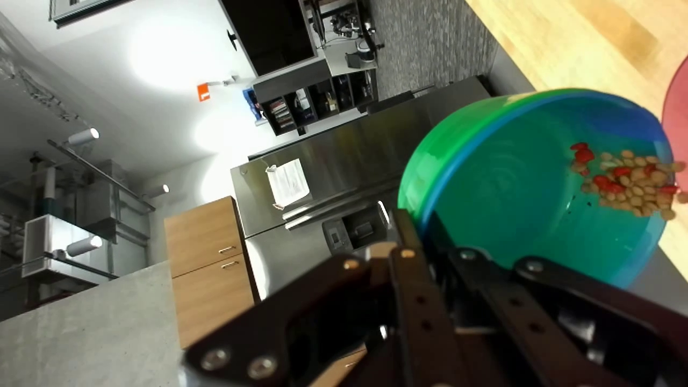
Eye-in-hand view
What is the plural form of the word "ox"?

Oxen.

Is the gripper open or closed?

The gripper appears to be closed on the rim of a bowl.

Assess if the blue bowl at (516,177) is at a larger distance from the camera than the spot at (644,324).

yes

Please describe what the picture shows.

The picture shows a tilted view of a room with a stainless steel refrigerator and wooden cabinets, and in the foreground a green and blue bowl containing small tan and red pieces beside a light wooden surface.

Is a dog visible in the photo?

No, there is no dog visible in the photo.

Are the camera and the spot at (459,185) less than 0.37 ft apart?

no

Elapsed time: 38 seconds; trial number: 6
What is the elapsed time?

The elapsed time is 38 seconds.

